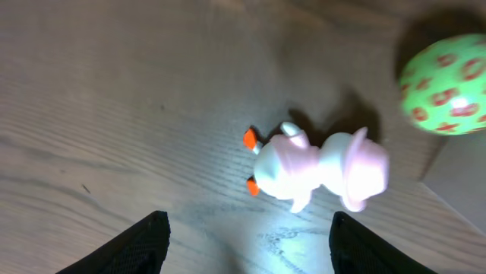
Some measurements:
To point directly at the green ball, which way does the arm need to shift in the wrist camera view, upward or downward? Up.
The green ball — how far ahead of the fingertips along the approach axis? ~8.1 centimetres.
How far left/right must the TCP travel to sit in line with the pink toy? Right by 4.1 centimetres.
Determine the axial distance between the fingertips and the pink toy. ~9.2 centimetres.
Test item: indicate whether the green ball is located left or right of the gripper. Right.
